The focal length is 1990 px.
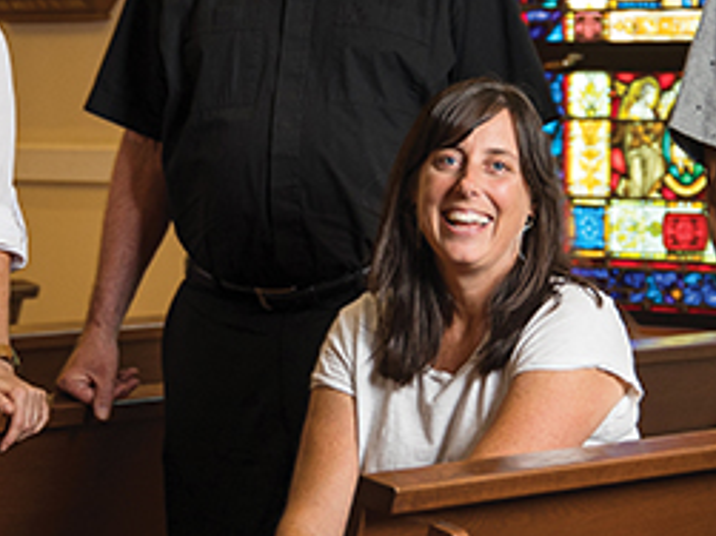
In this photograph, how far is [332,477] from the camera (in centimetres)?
227

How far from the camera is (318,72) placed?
8.48ft

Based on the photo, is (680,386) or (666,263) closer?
(680,386)

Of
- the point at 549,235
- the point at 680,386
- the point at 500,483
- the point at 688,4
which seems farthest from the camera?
the point at 688,4

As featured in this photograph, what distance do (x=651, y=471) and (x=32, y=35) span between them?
4121mm

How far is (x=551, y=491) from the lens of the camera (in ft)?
6.57

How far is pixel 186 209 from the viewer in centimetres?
265

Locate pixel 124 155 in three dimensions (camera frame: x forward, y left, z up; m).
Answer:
(2.81, 0.33, 0.16)

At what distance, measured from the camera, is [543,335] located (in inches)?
89.5

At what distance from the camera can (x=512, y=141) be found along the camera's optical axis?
2336 mm

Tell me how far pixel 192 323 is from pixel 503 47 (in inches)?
21.8

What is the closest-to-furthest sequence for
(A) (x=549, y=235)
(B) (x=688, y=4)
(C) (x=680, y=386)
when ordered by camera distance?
1. (A) (x=549, y=235)
2. (C) (x=680, y=386)
3. (B) (x=688, y=4)

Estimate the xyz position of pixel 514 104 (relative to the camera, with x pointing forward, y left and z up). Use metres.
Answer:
(2.38, -0.19, 0.20)

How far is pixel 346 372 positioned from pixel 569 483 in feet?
1.30

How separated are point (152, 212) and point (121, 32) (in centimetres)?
26

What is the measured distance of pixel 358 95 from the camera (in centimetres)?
257

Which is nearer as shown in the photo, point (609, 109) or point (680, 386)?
point (680, 386)

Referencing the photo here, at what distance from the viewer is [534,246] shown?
92.0 inches

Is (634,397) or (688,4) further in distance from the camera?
(688,4)

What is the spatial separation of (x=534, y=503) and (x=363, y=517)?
22 centimetres

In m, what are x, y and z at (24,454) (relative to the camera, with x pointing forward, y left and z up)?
(2.59, 0.43, -0.24)

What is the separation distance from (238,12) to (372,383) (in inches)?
23.2

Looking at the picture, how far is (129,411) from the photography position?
2760 mm
